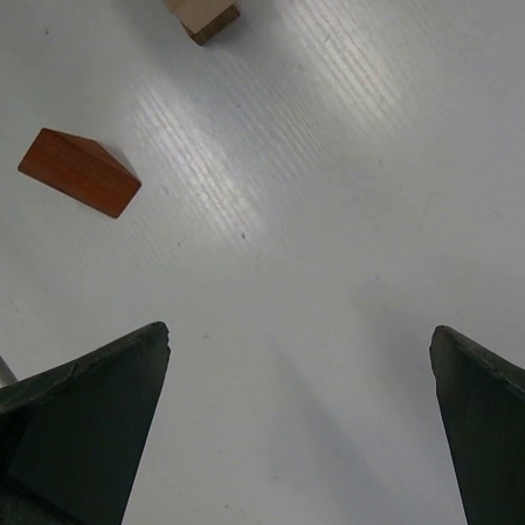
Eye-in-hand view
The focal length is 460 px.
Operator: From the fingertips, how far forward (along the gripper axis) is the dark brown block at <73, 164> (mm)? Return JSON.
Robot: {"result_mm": 132}
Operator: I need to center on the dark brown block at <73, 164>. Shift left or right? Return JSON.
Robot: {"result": "left"}
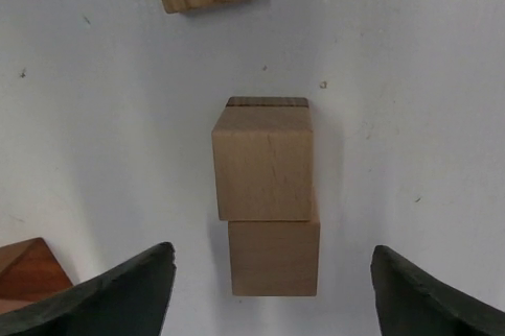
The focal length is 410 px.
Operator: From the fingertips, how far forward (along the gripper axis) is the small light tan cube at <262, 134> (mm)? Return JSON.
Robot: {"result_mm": 11}
